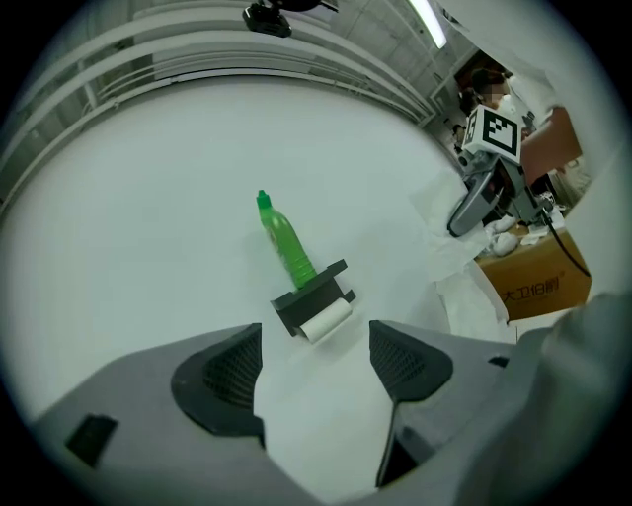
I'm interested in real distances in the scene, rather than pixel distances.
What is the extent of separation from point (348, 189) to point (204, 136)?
610 mm

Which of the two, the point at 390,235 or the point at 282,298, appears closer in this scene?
the point at 282,298

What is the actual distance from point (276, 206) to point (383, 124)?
1.551m

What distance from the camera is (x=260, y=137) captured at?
19.58 inches

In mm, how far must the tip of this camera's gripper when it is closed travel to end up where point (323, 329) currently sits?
174

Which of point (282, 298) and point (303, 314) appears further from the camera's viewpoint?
point (303, 314)

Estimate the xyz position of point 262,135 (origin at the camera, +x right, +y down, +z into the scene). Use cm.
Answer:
(-23.1, -48.3, 50.7)

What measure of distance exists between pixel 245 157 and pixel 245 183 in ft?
0.421

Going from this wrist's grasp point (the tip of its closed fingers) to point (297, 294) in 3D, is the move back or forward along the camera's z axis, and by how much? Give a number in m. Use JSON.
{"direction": "forward", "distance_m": 0.147}

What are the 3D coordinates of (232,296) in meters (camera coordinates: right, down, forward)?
(-0.187, 0.100, 0.295)

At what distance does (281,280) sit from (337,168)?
508 millimetres

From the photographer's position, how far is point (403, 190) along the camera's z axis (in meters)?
0.724

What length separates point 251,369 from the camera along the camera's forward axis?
0.221 feet

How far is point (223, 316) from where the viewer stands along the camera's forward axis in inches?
10.75

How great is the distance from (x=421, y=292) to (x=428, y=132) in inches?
81.61

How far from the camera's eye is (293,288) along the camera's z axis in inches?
13.87

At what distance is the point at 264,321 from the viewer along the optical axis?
301mm

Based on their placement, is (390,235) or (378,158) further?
(378,158)

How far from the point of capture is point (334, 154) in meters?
0.612

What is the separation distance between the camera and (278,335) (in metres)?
0.301

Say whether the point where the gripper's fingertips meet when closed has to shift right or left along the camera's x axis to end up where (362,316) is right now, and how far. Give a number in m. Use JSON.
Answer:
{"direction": "right", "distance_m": 0.118}

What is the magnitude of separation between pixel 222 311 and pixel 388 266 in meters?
0.502

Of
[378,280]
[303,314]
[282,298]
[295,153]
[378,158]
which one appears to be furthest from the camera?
[378,158]

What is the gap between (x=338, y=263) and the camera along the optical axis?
0.313 meters

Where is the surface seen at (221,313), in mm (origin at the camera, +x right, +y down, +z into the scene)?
(-206, 133, 274)

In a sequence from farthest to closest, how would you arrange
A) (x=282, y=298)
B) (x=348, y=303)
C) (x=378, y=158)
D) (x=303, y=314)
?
(x=378, y=158), (x=303, y=314), (x=348, y=303), (x=282, y=298)

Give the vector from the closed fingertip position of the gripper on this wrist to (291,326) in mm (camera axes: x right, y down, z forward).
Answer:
(-66, 117, 204)
